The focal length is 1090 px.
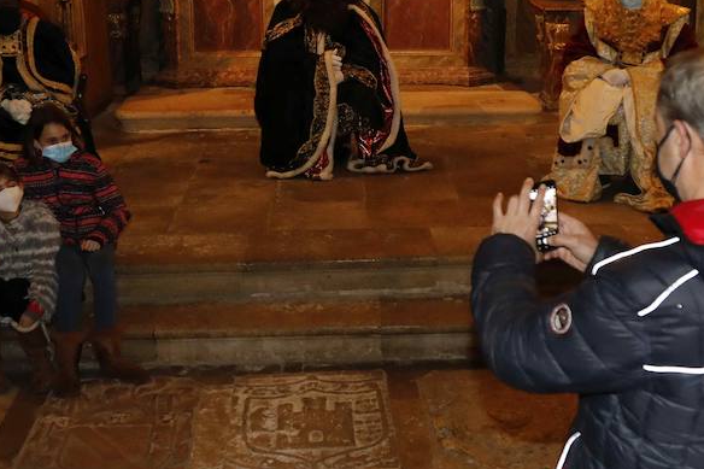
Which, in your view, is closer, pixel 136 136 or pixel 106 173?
pixel 106 173

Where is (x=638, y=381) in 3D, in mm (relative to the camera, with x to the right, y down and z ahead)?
(542, 276, 2089)

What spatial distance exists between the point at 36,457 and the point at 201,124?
5.33 metres

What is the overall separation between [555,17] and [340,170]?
279 centimetres

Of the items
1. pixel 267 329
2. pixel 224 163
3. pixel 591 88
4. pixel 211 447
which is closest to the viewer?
pixel 211 447

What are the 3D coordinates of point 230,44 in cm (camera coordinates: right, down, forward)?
(-123, -193, 1097)

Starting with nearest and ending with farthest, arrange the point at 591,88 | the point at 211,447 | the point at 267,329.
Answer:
1. the point at 211,447
2. the point at 267,329
3. the point at 591,88

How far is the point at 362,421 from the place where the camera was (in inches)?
197

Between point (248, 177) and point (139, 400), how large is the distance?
2.98m

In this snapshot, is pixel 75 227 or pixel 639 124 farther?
pixel 639 124

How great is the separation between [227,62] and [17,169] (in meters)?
5.99

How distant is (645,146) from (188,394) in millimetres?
3556

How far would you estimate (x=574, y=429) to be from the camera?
7.92 ft

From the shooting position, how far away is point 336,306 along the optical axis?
5936 mm

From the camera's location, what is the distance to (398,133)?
317 inches

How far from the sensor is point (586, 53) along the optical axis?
24.6ft

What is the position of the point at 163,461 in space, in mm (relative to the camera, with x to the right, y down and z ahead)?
(-798, 953, 4681)

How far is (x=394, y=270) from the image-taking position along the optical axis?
20.0 ft

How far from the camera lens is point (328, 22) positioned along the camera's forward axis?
772cm

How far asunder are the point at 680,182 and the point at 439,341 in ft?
11.9

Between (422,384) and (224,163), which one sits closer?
(422,384)

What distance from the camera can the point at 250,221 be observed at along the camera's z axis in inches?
270

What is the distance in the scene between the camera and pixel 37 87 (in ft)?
21.2
